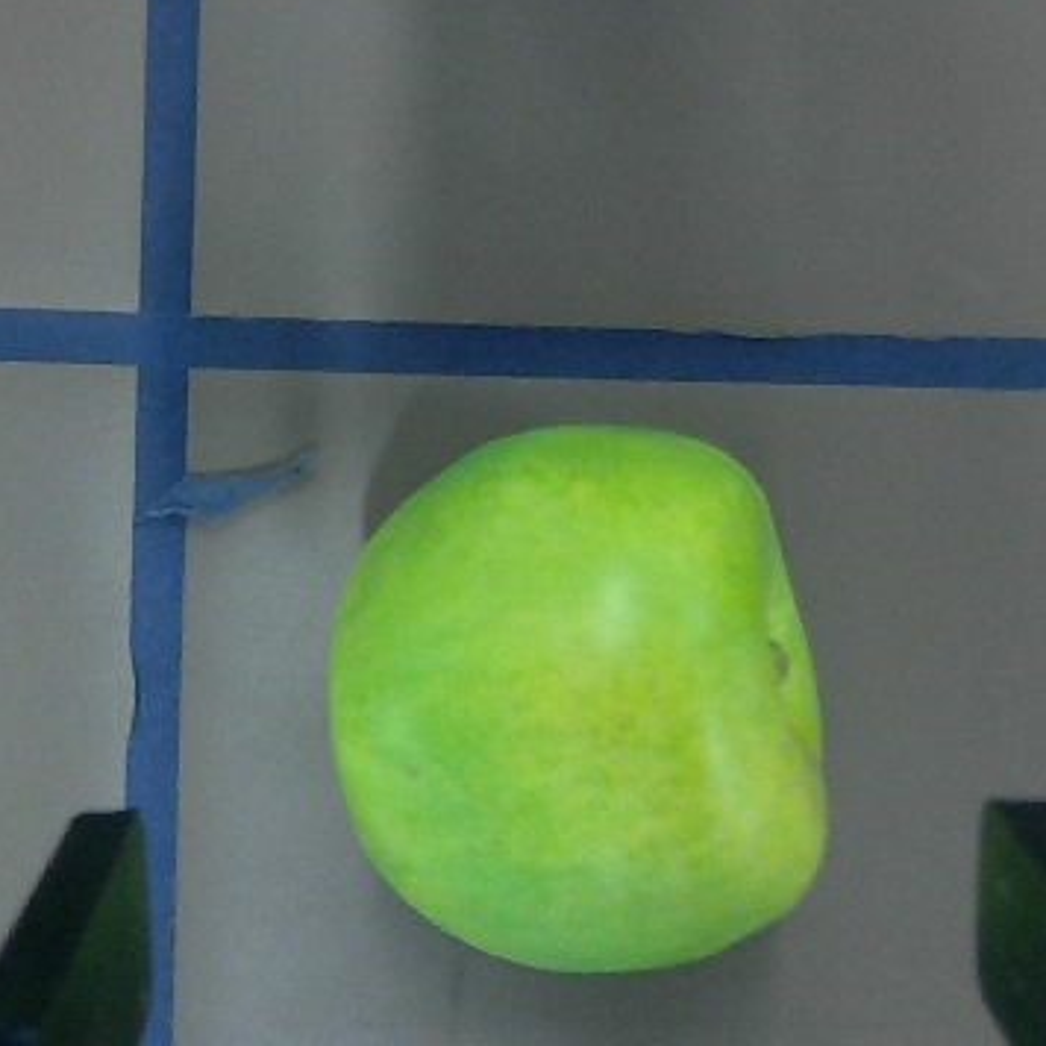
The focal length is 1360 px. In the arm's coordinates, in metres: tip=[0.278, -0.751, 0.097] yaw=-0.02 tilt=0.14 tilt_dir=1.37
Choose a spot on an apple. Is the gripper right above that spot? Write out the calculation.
Apple: at (574, 694)
Where the gripper would land: (538, 776)
Error right in the picture ≈ 0.005 m
Error up in the picture ≈ 0.011 m
Picture right, in the arm's axes = (cos(yaw), sin(yaw)) = (cos(-0.02), sin(-0.02)) = (1.000, -0.020)
Picture up, in the arm's axes = (-sin(yaw), cos(yaw)) = (0.020, 1.000)
Move = error right · picture right + error up · picture up = 0.005 · (1.000, -0.020) + 0.011 · (0.020, 1.000) = (0.005, 0.011) m
New position = tip + move = (0.278, -0.751) + (0.005, 0.011) = (0.283, -0.740) m
Distance to move = √(0.005² + 0.011²) = 0.012 m
Lined up (within 0.02 m)? 0.012 < 0.02, so yes
